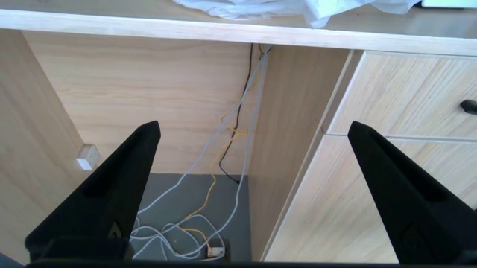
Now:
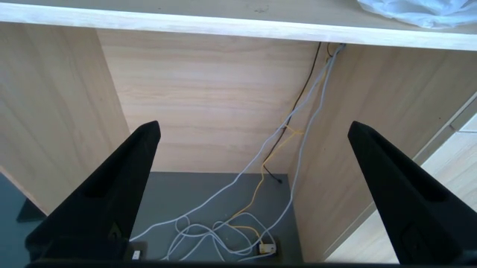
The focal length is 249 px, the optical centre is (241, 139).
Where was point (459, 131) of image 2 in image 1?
[326, 134]
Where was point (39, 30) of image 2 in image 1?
out of view
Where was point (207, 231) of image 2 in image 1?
[156, 233]
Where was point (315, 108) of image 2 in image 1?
[259, 108]
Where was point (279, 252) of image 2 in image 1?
[227, 256]
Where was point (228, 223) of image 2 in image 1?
[179, 225]
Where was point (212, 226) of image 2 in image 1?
[161, 228]
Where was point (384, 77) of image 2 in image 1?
[292, 75]
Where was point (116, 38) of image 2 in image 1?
[42, 36]
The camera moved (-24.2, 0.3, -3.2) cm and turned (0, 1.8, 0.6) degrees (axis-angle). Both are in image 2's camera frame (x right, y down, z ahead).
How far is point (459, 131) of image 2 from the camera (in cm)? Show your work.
In image 1: (326, 134)
Lens distortion: small
With the camera's turn undone = (326, 134) rotated by (0, -1.8, -0.6) degrees = (317, 133)
Shift in x = 317 - 459 = -142 px
Pixels from centre = 317 - 241 = 76 px
Depth = (focal length * move right - pixels from centre * move ahead) / shift = (249 * (-24.2) - 76 * (-3.2)) / (-142) = (-6025.8 - (-243.2)) / (-142) = -5782.6 / (-142) = 40.7 cm
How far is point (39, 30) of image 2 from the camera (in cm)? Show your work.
In image 1: out of view, so can't triangulate
Depth by eye ~ 50.7 cm
